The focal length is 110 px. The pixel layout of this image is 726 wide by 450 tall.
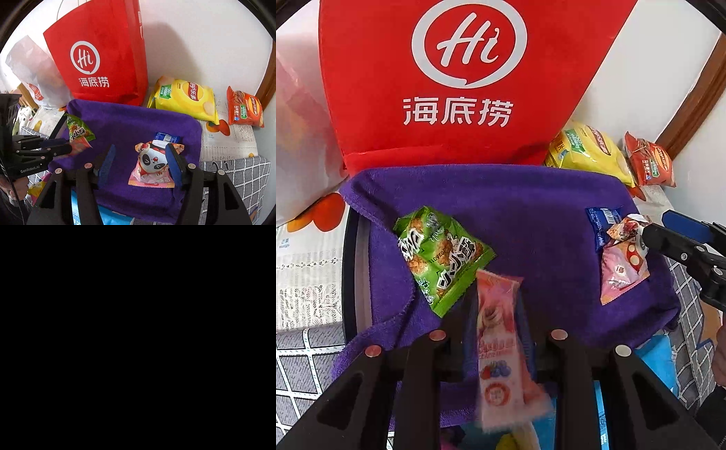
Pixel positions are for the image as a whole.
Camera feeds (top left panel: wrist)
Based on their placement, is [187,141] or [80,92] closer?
[187,141]

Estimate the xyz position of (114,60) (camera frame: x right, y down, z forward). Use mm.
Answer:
(-46, -104, 170)

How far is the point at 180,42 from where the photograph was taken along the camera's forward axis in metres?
0.218

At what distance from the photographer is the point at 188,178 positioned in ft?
0.213

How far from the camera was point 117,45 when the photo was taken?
14.3 cm

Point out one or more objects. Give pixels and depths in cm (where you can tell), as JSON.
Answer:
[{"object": "red paper bag", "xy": [103, 60], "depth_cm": 17.5}, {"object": "white bag", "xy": [34, 74]}, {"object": "orange chip bag", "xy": [245, 109]}, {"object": "pink panda snack pack", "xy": [152, 166], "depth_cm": 13.6}, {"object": "towel", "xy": [129, 124], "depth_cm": 24.3}, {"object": "yellow chip bag", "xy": [186, 99], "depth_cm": 23.3}]

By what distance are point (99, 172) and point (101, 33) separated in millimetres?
194

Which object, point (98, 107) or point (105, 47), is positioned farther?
point (98, 107)

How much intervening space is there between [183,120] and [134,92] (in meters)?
0.120

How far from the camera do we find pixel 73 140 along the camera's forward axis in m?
0.193

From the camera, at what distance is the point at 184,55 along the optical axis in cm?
24.4

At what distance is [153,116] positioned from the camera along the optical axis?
0.231 m

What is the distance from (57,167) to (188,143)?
0.298 m

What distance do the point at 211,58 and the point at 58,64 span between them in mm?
427

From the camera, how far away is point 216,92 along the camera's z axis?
296 mm

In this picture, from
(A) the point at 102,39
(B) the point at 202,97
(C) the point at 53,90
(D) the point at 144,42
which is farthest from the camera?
(C) the point at 53,90

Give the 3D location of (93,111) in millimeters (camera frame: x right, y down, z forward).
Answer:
(-126, -16, 270)

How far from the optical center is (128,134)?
0.229m
